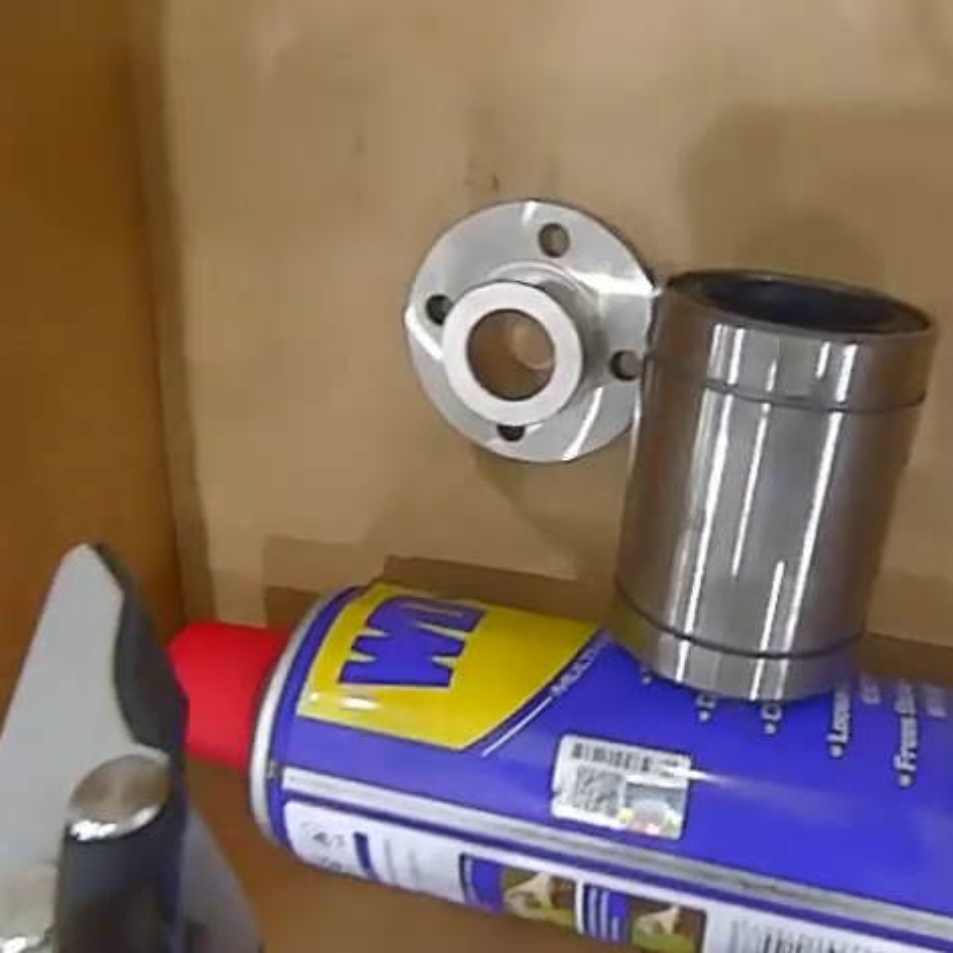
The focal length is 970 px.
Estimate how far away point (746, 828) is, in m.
0.175
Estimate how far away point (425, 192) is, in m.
0.203
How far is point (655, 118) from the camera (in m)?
0.186
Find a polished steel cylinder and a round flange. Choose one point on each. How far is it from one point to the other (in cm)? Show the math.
Polished steel cylinder: at (760, 471), depth ≈ 16.2 cm
Round flange: at (532, 328), depth ≈ 20.9 cm
Difference across the image ≈ 5.3 cm
Depth difference = 20.9 - 16.2 = 4.7 cm
Distance = √(difference across the image² + depth difference²) = √(5.3² + 4.7²) = 7.1 cm
